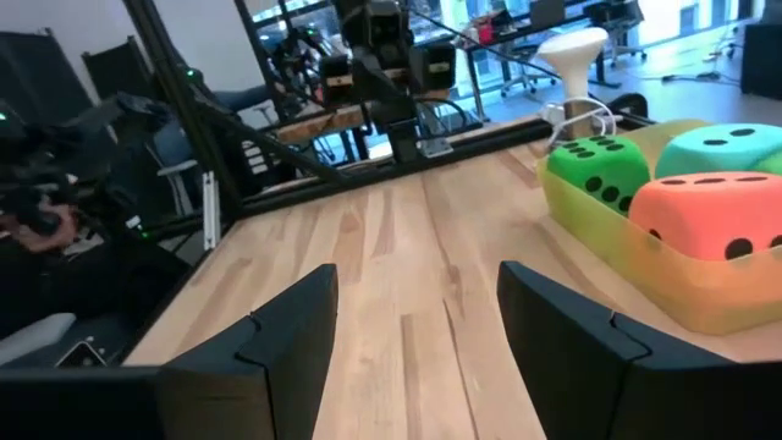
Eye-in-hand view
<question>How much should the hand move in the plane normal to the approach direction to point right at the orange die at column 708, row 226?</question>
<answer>right: 194 millimetres, then down: 38 millimetres</answer>
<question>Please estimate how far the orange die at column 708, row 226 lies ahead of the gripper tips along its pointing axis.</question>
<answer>141 millimetres</answer>
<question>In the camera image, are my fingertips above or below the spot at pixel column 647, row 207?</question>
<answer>below</answer>
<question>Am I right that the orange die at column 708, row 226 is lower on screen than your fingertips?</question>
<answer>no</answer>
